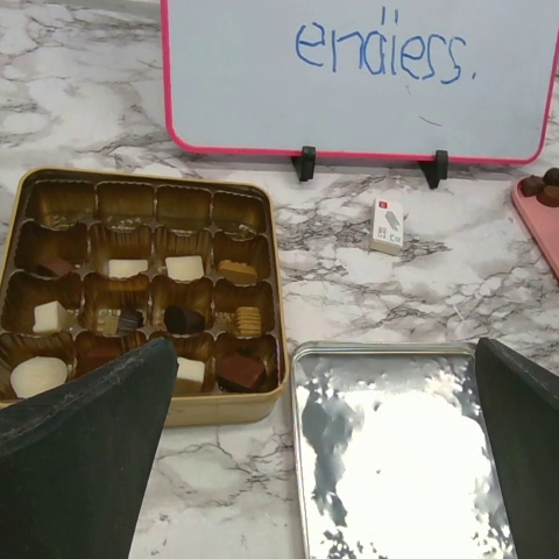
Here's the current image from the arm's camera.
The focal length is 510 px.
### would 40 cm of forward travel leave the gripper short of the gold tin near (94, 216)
no

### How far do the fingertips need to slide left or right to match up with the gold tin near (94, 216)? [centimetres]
left 18.6 cm

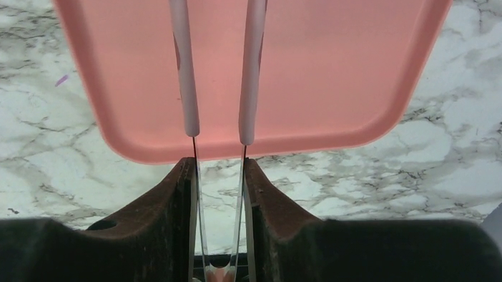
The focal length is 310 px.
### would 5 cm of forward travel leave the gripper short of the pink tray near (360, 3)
yes

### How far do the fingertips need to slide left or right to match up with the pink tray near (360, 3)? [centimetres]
right 8.2 cm

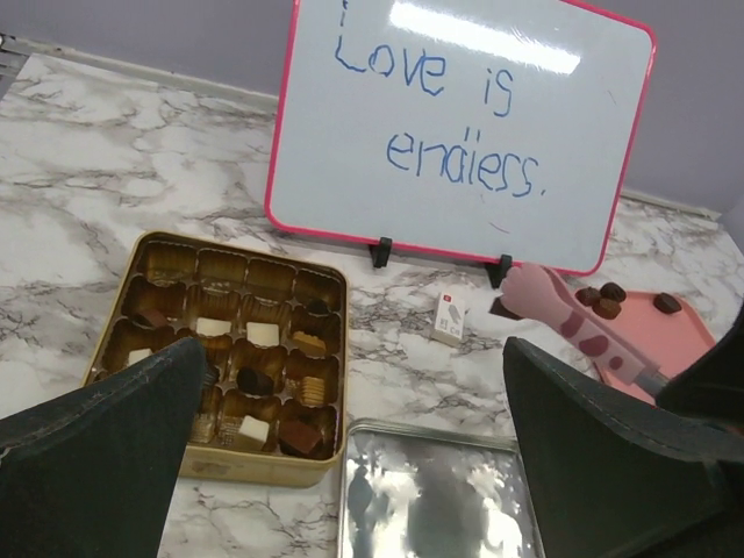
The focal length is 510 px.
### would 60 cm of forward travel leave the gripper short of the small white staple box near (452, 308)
no

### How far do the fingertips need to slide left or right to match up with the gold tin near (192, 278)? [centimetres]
left 14.9 cm

